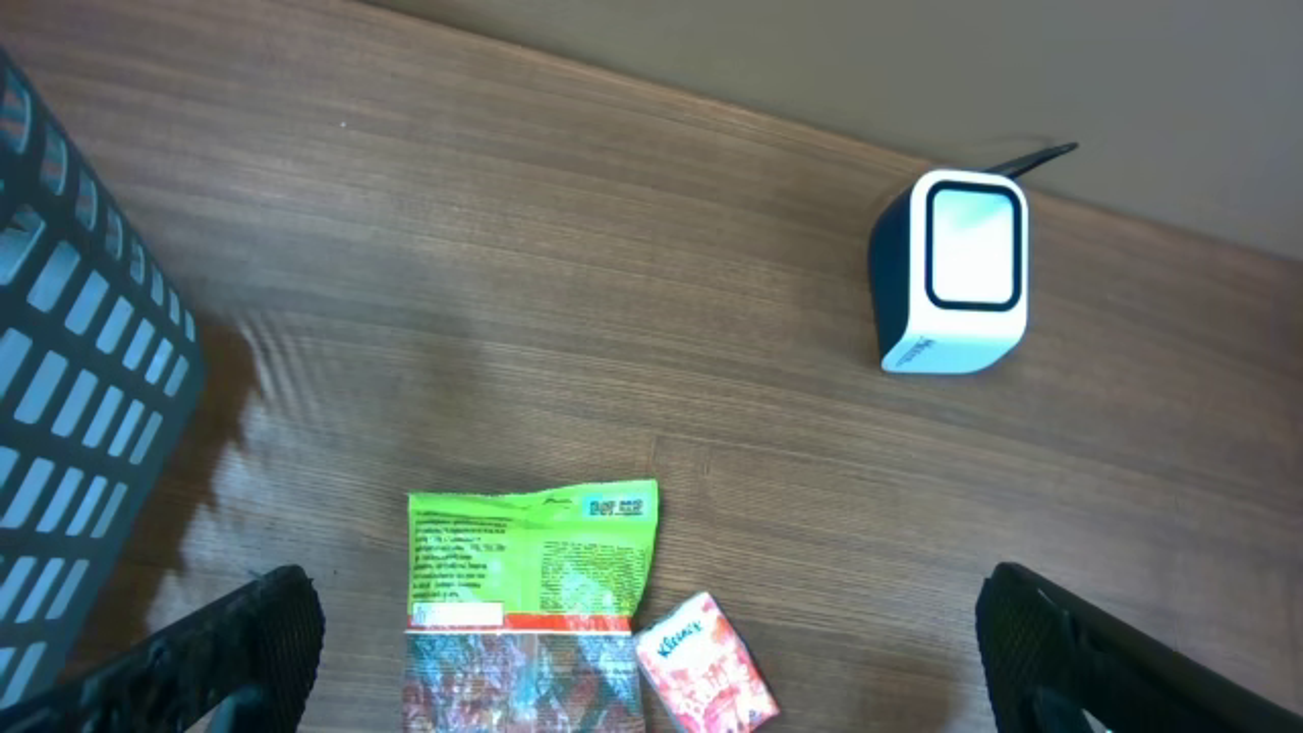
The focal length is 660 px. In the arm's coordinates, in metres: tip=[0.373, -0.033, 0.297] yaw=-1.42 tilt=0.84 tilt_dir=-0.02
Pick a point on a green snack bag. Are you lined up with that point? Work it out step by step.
Green snack bag: at (532, 560)
Spot straight below the gripper: (548, 617)
Error right in the image: about -0.011 m
Error up in the image: about 0.029 m
Image right, in the arm's axes = (cos(yaw), sin(yaw)) = (cos(-1.42), sin(-1.42)) = (0.150, -0.989)
Image up, in the arm's axes = (-sin(yaw), cos(yaw)) = (0.989, 0.150)
Move = error right * image right + error up * image up = -0.011 * (0.150, -0.989) + 0.029 * (0.989, 0.150) = (0.027, 0.015) m
Goal = tip + move = (0.373, -0.033) + (0.027, 0.015) = (0.400, -0.018) m
Length of the move = sqrt(0.027^2 + 0.015^2) = 0.031 m
Lined up (within 0.02 m)? 0.031 >= 0.02, so no
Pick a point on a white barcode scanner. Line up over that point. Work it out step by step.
White barcode scanner: at (947, 243)
Spot straight below the gripper: (548, 617)
Error right in the image: about 0.240 m
Error up in the image: about 0.229 m
Image right, in the arm's axes = (cos(yaw), sin(yaw)) = (cos(-1.42), sin(-1.42)) = (0.150, -0.989)
Image up, in the arm's axes = (-sin(yaw), cos(yaw)) = (0.989, 0.150)
Move = error right * image right + error up * image up = 0.240 * (0.150, -0.989) + 0.229 * (0.989, 0.150) = (0.262, -0.203) m
Goal = tip + move = (0.373, -0.033) + (0.262, -0.203) = (0.635, -0.236) m
Length of the move = sqrt(0.262^2 + (-0.203)^2) = 0.331 m
Lined up before the move (within 0.02 m)? 0.331 >= 0.02, so no
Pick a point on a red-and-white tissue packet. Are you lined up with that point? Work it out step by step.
Red-and-white tissue packet: at (695, 658)
Spot straight below the gripper: (548, 617)
Error right in the image: about 0.079 m
Error up in the image: about -0.020 m
Image right, in the arm's axes = (cos(yaw), sin(yaw)) = (cos(-1.42), sin(-1.42)) = (0.150, -0.989)
Image up, in the arm's axes = (-sin(yaw), cos(yaw)) = (0.989, 0.150)
Move = error right * image right + error up * image up = 0.079 * (0.150, -0.989) + (-0.020) * (0.989, 0.150) = (-0.008, -0.081) m
Goal = tip + move = (0.373, -0.033) + (-0.008, -0.081) = (0.365, -0.114) m
Length of the move = sqrt((-0.008)^2 + (-0.081)^2) = 0.081 m
Lined up (within 0.02 m)? 0.081 >= 0.02, so no
